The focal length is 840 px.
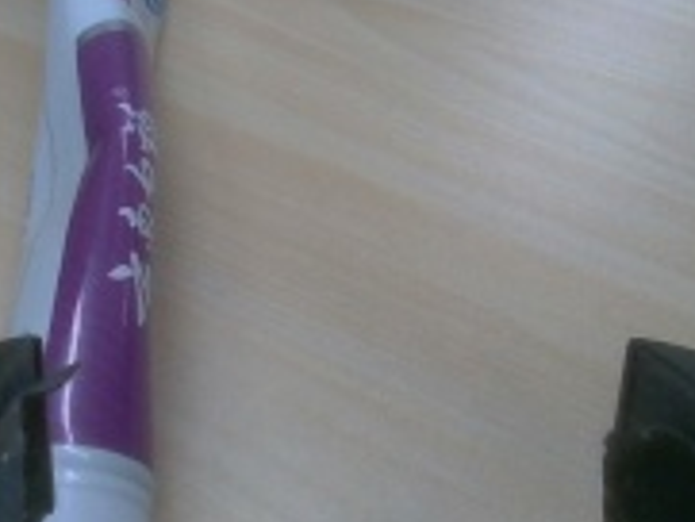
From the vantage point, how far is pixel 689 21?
26.1cm

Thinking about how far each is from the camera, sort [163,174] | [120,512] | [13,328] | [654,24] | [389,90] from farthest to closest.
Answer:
1. [654,24]
2. [389,90]
3. [163,174]
4. [13,328]
5. [120,512]

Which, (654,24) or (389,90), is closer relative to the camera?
(389,90)

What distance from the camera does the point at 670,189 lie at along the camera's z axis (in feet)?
0.709

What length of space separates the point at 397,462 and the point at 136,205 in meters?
0.072

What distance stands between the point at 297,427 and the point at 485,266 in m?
0.060

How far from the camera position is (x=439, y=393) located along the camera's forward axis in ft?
0.573

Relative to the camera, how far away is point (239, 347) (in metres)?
0.178

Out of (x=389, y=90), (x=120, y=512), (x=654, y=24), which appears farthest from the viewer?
(x=654, y=24)

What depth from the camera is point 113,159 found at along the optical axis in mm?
164

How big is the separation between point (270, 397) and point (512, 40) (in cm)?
13.7

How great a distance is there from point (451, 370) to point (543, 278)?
0.034m

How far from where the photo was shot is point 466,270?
0.196 meters

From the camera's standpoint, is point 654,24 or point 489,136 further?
point 654,24

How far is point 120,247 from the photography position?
151mm

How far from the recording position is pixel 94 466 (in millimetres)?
127

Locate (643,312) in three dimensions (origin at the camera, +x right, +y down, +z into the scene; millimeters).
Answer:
(64, 12, 191)

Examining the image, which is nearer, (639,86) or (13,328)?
(13,328)

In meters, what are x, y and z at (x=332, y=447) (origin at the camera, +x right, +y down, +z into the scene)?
(-0.003, 0.037, 0.165)

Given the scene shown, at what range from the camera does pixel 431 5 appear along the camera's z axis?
26.1 centimetres

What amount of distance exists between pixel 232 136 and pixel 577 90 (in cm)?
9.5

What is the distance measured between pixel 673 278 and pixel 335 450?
8.9 centimetres

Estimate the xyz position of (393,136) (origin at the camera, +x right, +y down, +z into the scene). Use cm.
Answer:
(1.1, -3.2, 22.3)
